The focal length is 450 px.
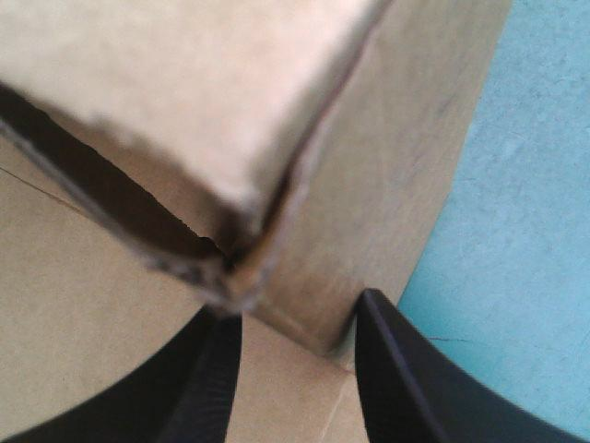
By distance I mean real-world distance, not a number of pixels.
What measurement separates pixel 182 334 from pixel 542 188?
190 millimetres

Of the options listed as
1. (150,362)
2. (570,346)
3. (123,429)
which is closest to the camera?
(123,429)

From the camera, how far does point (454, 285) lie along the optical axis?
21.7 centimetres

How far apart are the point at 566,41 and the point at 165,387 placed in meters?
0.244

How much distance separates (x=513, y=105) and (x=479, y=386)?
0.187 meters

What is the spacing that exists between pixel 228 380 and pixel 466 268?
0.493 feet

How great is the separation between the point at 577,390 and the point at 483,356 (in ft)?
0.130

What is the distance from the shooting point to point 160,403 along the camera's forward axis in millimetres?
68

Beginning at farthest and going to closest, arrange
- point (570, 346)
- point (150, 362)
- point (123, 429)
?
point (570, 346), point (150, 362), point (123, 429)

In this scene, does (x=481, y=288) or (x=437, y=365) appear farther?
(x=481, y=288)

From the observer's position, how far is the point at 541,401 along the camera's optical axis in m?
0.200

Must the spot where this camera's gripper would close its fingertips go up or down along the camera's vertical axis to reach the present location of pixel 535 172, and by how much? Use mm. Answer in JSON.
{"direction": "up", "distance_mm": 46}

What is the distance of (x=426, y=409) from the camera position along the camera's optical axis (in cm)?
6.8

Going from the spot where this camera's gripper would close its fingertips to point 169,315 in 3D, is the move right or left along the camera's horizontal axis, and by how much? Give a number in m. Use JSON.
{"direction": "left", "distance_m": 0.071}

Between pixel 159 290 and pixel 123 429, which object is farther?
pixel 159 290

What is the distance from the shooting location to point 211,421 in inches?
3.37

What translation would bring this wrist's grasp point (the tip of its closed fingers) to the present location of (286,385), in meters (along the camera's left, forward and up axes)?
(0.005, 0.104, -0.059)

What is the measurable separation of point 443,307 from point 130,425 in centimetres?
18.1

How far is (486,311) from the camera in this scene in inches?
8.33

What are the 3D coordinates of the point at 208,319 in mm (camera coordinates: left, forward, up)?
(18, 98, -26)

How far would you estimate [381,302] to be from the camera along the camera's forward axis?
0.356 feet

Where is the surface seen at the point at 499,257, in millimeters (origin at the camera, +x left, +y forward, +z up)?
(-96, 215, -27)

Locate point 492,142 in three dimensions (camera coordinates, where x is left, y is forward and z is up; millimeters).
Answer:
(-98, 226, 28)

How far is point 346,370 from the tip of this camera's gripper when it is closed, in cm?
11.1

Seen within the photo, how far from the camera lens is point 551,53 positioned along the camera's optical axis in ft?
0.748

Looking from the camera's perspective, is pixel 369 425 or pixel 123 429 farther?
pixel 369 425

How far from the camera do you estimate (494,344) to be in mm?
208
